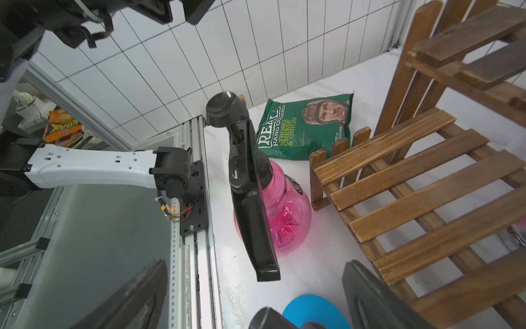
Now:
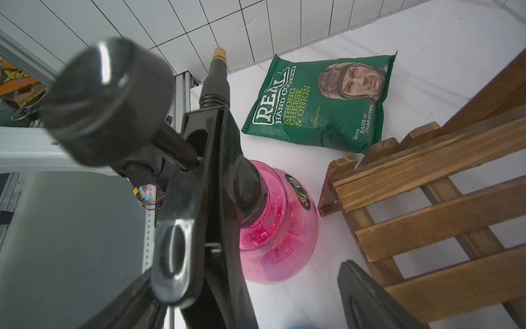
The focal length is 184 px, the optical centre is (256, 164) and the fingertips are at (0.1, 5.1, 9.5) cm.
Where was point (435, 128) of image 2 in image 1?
[367, 130]
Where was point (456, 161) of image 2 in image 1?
[384, 148]
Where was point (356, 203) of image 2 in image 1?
[329, 178]
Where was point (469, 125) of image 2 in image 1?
[390, 128]
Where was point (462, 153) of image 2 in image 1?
[387, 144]
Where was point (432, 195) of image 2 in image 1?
[373, 169]
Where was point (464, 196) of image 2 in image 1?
[390, 166]
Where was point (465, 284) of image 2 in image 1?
[393, 212]
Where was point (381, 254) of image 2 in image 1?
[345, 204]
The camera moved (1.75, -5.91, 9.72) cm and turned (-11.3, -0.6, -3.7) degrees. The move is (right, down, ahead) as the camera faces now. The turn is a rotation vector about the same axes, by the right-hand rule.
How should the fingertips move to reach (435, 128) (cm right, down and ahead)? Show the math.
Same point in image 1: (367, 130)
Lens distortion: small
With the camera's turn undone = (367, 130) rotated by (11.3, 0.6, 3.7) degrees = (379, 98)
Shift in x = 379 - 435 = -56 px
Pixels from centre = 379 - 256 = 123 px
Depth = (focal length * move right - pixels from centre * move ahead) / shift = (184 * 1.75 - 123 * 9.72) / (-56) = (322 - 1195.56) / (-56) = -873.56 / (-56) = 15.6 cm
Right of the camera ~ 15.2 cm
Down from the camera ~ -2.8 cm
From the fingertips = (right, down, depth) - fingertips = (15.2, -2.8, 15.6) - (0.1, 5.1, 9.5) = (15.1, -7.9, 6.1) cm
If I closed now, would that point be between the fingertips? no
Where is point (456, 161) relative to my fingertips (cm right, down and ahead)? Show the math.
Same point in image 1: (384, 148)
Lens distortion: small
With the camera's turn undone = (384, 148) rotated by (11.3, 0.6, 3.7) degrees = (393, 119)
Shift in x = 393 - 456 = -63 px
Pixels from centre = 393 - 256 = 137 px
Depth = (focal length * move right - pixels from centre * move ahead) / shift = (184 * 1.75 - 137 * 9.72) / (-63) = (322 - 1331.64) / (-63) = -1009.64 / (-63) = 16.0 cm
Right of the camera = (x - centre x) * depth / focal length = (456 - 256) * 16.0 / 184 = 17.4 cm
Down from the camera = (y - centre y) * depth / focal length = (161 - 164) * 16.0 / 184 = -0.3 cm
From the fingertips = (right, down, depth) - fingertips = (17.4, -0.3, 16.0) - (0.1, 5.1, 9.5) = (17.3, -5.4, 6.5) cm
If I closed now, would that point be between the fingertips? no
